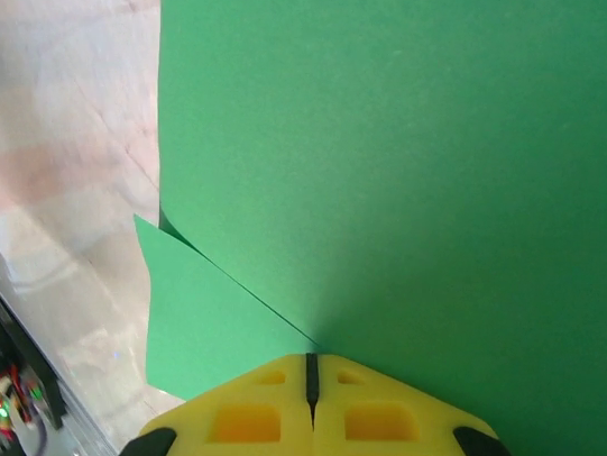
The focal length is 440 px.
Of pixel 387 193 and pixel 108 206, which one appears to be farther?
pixel 108 206

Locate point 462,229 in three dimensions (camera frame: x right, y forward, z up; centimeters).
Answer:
(2.2, 6.1, 0.0)

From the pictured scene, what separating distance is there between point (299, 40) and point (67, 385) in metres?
0.334

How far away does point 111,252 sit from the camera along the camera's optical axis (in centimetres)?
15.9

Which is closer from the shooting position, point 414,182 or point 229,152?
point 414,182

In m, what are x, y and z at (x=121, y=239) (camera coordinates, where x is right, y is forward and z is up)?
(-0.061, 0.148, -0.004)

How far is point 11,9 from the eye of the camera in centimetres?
14.3

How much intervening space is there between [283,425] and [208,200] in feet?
0.179

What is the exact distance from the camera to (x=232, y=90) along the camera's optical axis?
3.26 inches

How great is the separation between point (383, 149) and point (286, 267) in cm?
3.6

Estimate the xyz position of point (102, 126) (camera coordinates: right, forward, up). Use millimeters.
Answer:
(-59, 127, 30)

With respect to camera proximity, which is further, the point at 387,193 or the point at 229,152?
the point at 229,152

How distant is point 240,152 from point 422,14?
0.149 ft

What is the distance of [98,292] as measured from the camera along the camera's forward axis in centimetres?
18.7

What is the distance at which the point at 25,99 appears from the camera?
0.166m

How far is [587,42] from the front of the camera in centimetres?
4.3

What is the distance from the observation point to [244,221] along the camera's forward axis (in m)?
0.096

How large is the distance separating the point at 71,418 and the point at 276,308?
0.346 m

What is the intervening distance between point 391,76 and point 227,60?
0.035 m

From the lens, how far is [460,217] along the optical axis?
0.060 meters

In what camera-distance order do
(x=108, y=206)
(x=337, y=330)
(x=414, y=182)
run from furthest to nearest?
(x=108, y=206)
(x=337, y=330)
(x=414, y=182)

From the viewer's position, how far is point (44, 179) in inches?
7.26

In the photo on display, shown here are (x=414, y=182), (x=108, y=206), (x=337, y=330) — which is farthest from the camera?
(x=108, y=206)
